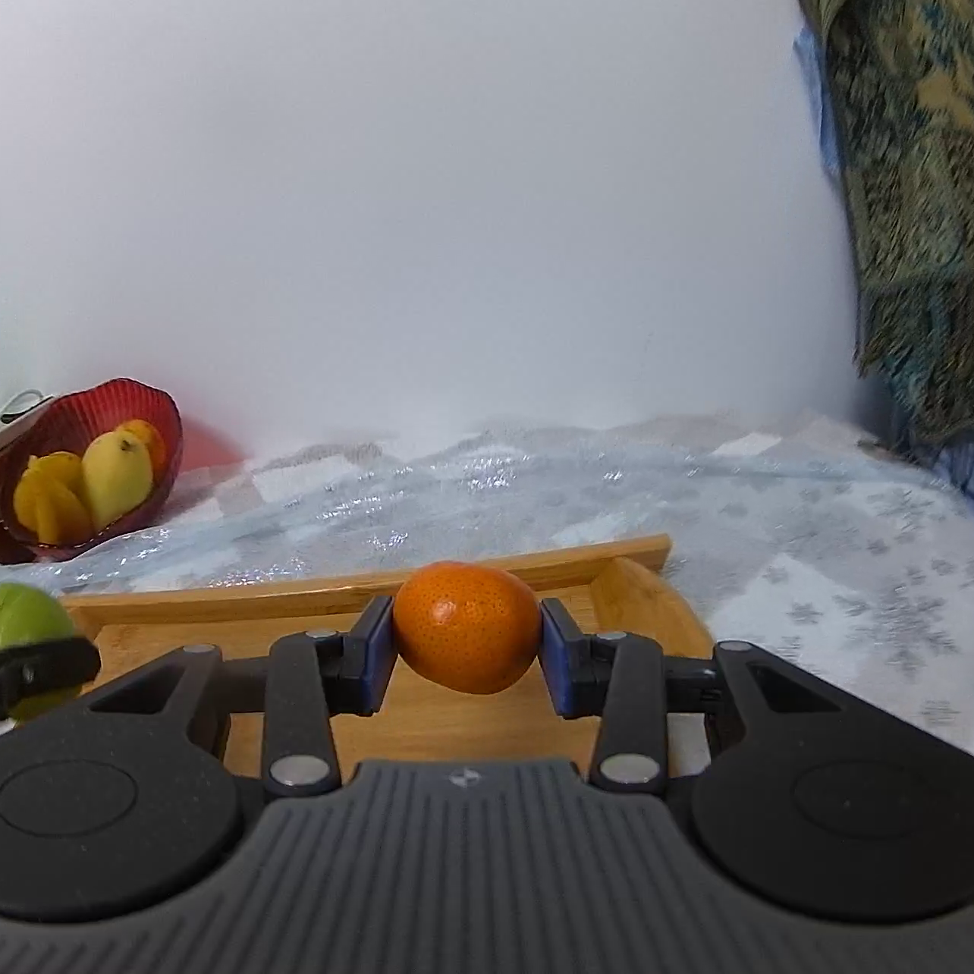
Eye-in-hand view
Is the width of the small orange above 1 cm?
Yep.
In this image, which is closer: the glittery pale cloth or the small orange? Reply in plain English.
Closer: the small orange
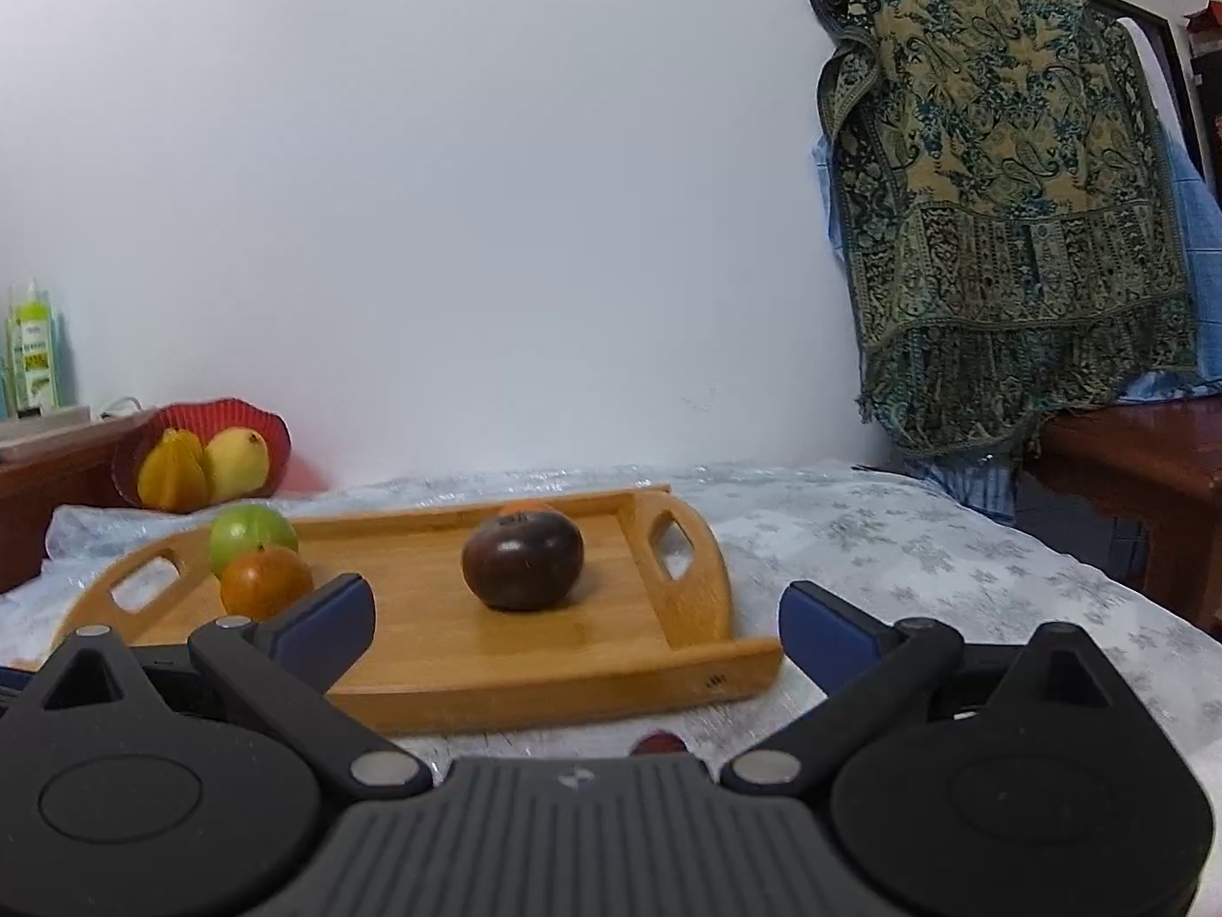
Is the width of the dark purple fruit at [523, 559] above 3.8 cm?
Yep.
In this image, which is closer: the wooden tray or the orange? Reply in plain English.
Closer: the wooden tray
